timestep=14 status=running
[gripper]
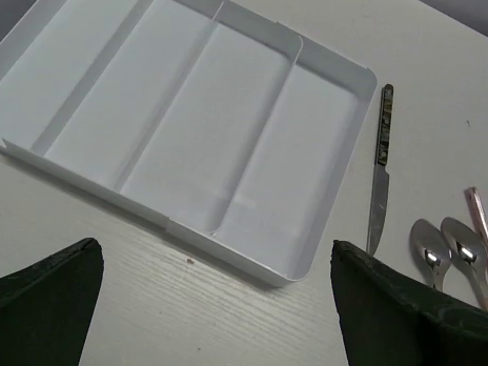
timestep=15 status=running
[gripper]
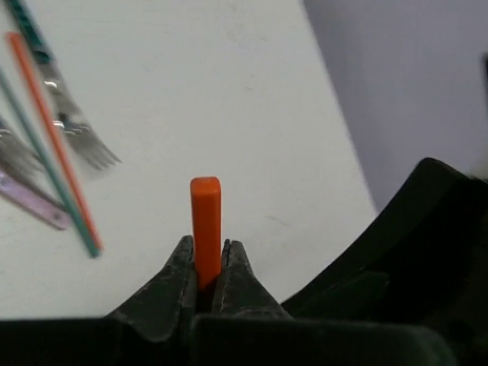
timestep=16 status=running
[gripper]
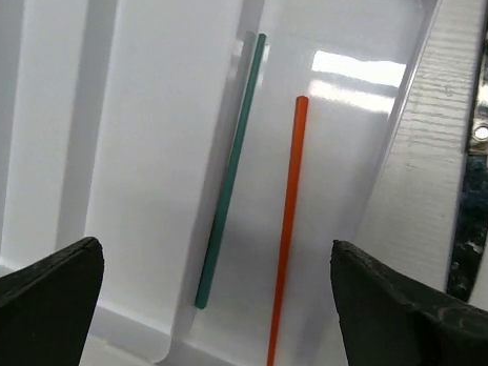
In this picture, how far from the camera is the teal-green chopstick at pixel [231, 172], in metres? 0.276 meters
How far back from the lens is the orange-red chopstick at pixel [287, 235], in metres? 0.270 meters
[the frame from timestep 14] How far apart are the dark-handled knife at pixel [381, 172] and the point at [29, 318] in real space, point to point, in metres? 0.440 meters
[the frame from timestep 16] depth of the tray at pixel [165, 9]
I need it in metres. 0.274 meters
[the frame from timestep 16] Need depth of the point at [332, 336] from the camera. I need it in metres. 0.272 meters
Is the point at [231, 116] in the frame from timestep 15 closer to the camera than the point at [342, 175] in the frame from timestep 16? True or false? false
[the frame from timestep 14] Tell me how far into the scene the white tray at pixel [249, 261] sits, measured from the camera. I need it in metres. 0.369 meters
